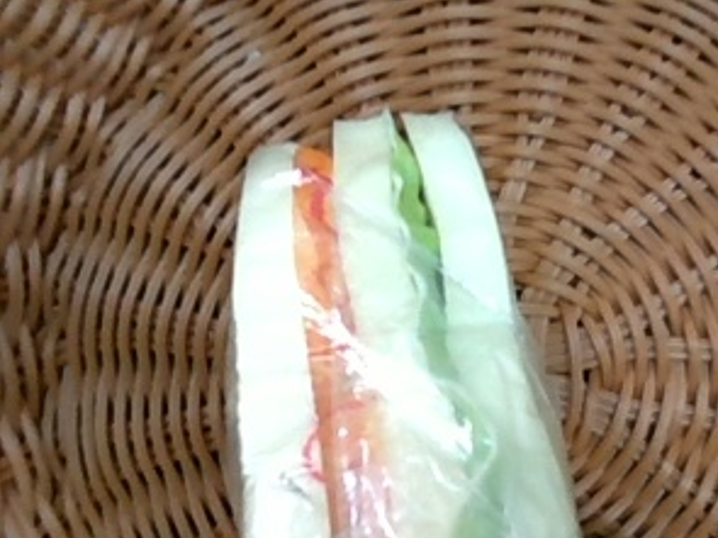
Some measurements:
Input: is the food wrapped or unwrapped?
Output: wrapped in clear plastic
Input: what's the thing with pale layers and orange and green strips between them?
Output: It's a sandwich.
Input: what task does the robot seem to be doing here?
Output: It looks like it's picking up or placing a packaged food item in a woven container.
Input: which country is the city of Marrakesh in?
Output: Morocco
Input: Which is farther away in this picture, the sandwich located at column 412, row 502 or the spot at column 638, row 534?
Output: The spot at column 638, row 534.
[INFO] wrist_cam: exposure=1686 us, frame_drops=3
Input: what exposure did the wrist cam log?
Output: The wrist cam logged an exposure of 1686 us.
